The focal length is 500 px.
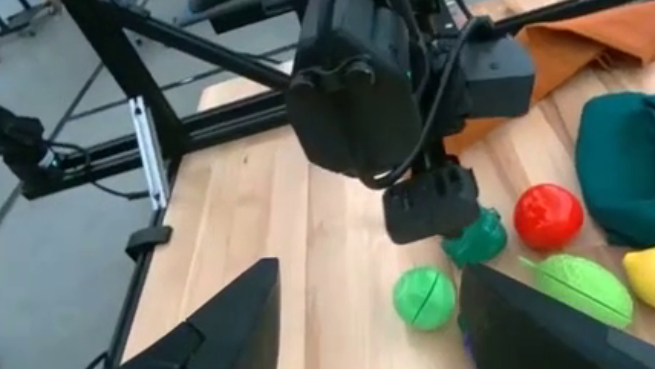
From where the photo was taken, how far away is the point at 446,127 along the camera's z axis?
0.320 metres

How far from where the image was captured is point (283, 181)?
611mm

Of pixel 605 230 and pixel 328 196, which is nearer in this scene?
pixel 605 230

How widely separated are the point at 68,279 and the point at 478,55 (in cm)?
207.9

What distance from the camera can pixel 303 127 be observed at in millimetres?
233

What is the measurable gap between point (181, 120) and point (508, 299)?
72.7cm

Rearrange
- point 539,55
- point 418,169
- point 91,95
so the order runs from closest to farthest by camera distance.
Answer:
point 418,169
point 539,55
point 91,95

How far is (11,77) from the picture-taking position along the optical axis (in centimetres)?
415.3

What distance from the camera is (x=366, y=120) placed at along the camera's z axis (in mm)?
230

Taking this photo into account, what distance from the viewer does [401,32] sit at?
25.1 centimetres

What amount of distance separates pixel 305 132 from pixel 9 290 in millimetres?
2297

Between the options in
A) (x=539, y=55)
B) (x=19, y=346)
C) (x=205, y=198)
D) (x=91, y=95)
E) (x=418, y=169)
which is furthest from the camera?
(x=91, y=95)

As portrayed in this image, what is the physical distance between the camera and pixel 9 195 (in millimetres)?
2667

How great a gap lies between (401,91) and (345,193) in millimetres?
342

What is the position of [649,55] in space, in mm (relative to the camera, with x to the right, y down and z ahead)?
(347, -138, 540)

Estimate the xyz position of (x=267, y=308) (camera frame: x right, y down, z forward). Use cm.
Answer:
(-1.0, 2.1, 8.2)

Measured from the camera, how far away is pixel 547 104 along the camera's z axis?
0.557 meters

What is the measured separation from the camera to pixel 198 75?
2.658 metres

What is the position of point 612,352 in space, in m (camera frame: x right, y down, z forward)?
(0.039, 0.023, 0.068)

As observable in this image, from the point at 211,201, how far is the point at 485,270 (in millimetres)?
557

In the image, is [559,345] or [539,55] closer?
[559,345]

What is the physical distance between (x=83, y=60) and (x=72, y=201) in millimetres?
1899

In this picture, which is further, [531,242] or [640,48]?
[640,48]
